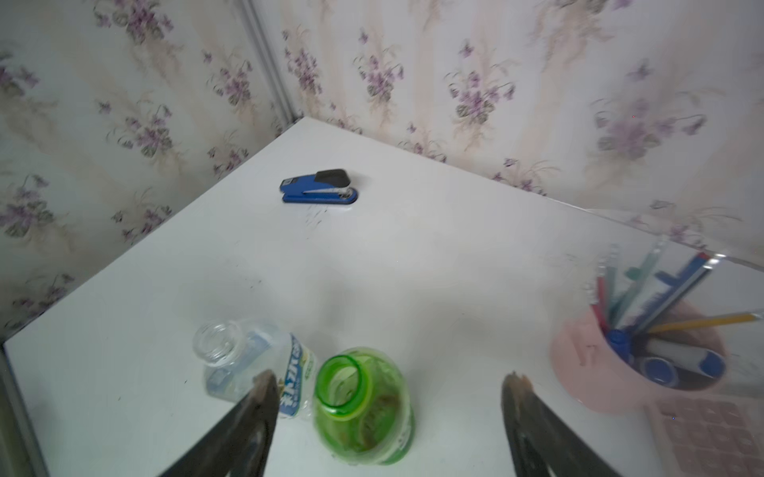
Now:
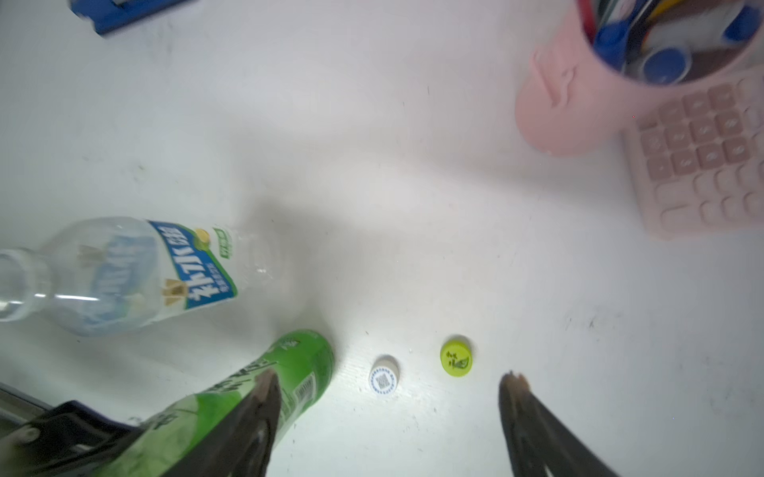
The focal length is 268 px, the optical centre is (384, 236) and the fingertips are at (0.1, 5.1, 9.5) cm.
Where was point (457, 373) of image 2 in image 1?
out of view
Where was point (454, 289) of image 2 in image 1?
out of view
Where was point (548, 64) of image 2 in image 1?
[576, 335]
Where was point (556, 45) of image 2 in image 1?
[581, 325]
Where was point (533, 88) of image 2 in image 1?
[564, 345]
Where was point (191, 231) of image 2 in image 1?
[302, 349]
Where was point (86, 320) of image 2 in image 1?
[222, 374]
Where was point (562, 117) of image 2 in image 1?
[589, 376]
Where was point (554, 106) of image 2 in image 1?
[582, 366]
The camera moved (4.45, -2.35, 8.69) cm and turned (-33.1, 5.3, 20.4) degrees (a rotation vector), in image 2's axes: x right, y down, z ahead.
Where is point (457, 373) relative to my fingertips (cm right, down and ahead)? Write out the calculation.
Match in image 1: out of view, so can't triangulate
Depth ~ 25.8 cm
Right of the camera ~ 7.0 cm
Down from the camera ~ 12.2 cm
From the fingertips = (right, down, depth) - fingertips = (7.0, 12.2, 25.8) - (0.1, 5.1, 9.5) = (6.9, 7.1, 16.3) cm
Would closing now pinch that exact spot? no
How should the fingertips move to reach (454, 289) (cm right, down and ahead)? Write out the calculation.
Match in image 1: out of view, so can't triangulate
Depth ~ 27.0 cm
Right of the camera ~ 7.0 cm
Down from the camera ~ 5.0 cm
From the fingertips = (right, down, depth) - fingertips = (7.0, 5.0, 27.0) - (0.1, 5.1, 9.5) = (6.9, -0.1, 17.5) cm
Would closing now pinch that exact spot? no
